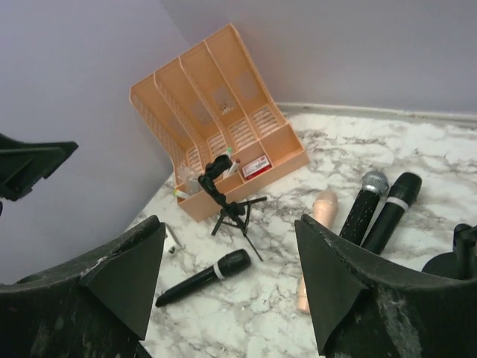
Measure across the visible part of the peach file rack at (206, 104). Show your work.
Actual span ≈ 41.3 cm
Opposite edges: (176, 58), (254, 192)
Span in the image = √((254 − 176)² + (192 − 58)²) = 155 px
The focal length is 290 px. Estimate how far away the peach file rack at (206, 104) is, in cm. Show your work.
Distance = focal length × actual span / span in the image = 290 × 41.3 / 155 = 77.3 cm
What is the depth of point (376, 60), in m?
0.622
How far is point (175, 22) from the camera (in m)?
0.896
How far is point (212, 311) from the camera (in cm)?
58.5
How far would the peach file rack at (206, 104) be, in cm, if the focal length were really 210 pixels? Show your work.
Distance = focal length × actual span / span in the image = 210 × 41.3 / 155 = 56.0 cm
